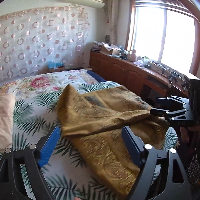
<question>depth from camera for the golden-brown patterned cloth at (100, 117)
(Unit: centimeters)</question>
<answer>roughly 28 centimeters</answer>
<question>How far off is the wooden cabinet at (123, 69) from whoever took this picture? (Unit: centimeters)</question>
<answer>roughly 152 centimeters</answer>
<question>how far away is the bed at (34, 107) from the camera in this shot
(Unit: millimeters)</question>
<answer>roughly 287 millimeters</answer>
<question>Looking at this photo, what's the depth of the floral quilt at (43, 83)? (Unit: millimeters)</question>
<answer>roughly 978 millimeters</answer>
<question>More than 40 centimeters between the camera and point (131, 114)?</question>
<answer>no</answer>
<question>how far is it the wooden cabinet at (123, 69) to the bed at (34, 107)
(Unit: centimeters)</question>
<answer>roughly 149 centimeters</answer>
